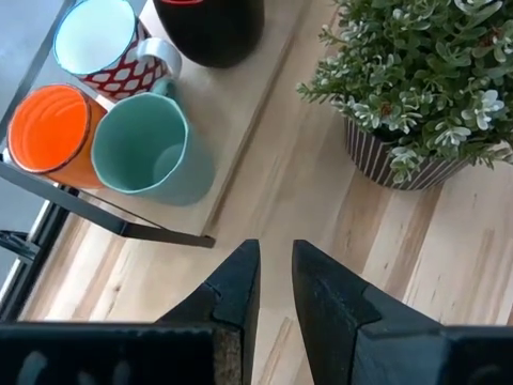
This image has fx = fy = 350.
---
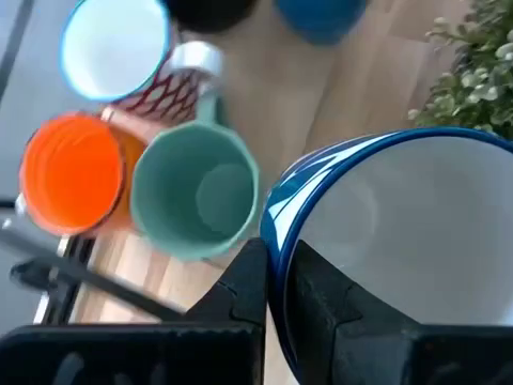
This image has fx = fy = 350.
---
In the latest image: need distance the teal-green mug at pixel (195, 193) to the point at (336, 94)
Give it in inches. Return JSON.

{"result_in": 6.8}

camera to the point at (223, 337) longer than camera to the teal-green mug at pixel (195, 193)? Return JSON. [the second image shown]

{"result": false}

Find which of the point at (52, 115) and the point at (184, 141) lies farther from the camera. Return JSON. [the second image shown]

{"result": "point at (52, 115)"}

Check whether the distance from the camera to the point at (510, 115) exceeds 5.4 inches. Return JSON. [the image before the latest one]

{"result": true}

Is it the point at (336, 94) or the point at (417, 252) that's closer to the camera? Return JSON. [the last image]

{"result": "point at (417, 252)"}

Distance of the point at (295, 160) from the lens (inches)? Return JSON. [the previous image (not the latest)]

{"result_in": 15.8}

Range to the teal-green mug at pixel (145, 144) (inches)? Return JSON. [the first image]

{"result_in": 13.5}

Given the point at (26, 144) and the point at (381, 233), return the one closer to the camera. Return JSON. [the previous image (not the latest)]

{"result": "point at (26, 144)"}

